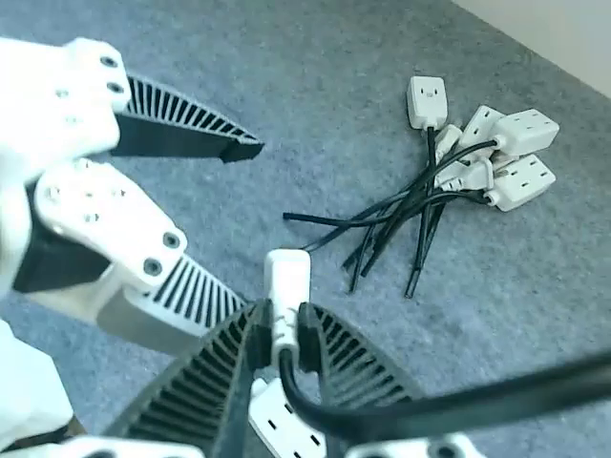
In this photo, the way the plug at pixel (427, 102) must go, left or right, to reach the white outlet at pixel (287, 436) is left.
In image terms, the vertical direction the plug must move to reach the white outlet is down.
Distance to the camera of the white outlet, compared with the plug: closer.
